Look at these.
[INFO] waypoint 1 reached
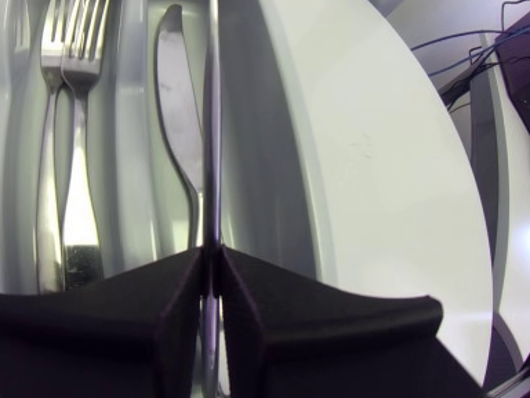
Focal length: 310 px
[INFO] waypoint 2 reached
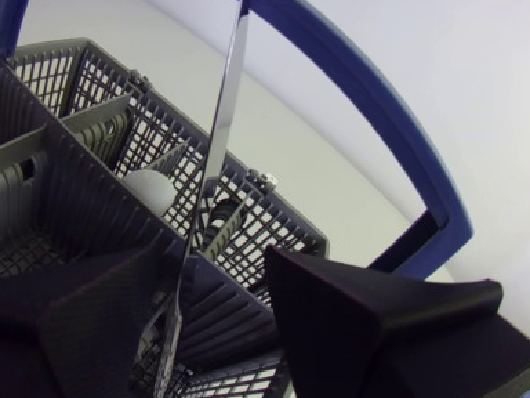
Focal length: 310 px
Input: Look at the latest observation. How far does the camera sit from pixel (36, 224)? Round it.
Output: About 0.16 m.
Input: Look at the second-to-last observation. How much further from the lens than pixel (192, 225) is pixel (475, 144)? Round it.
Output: By about 0.43 m.
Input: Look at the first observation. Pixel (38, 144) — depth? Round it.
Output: Somewhere near 0.12 m.
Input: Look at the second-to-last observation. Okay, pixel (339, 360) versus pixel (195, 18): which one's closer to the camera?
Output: Pixel (339, 360), it seems.
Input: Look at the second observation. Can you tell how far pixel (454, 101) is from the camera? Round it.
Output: Around 0.54 m.
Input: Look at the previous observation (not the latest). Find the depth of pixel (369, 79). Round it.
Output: 0.25 m.
